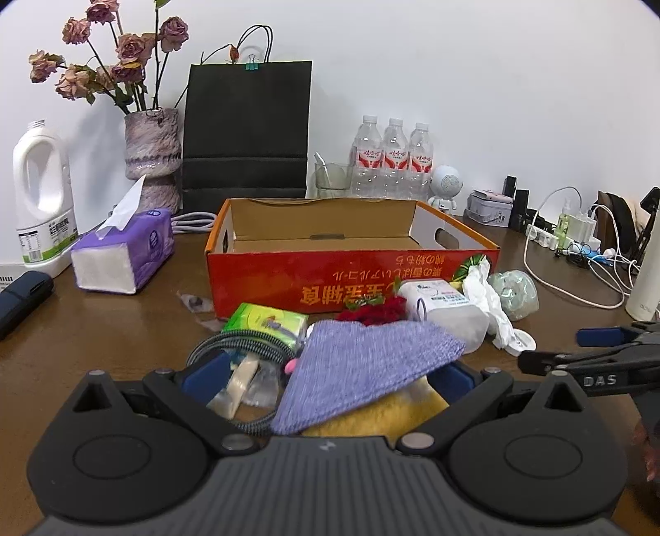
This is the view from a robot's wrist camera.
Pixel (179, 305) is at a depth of 309 mm.
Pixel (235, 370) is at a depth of 220 mm.
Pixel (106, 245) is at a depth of 285 mm.
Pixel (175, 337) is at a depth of 261 mm.
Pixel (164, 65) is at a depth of 428 mm.
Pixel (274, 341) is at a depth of 235 mm.
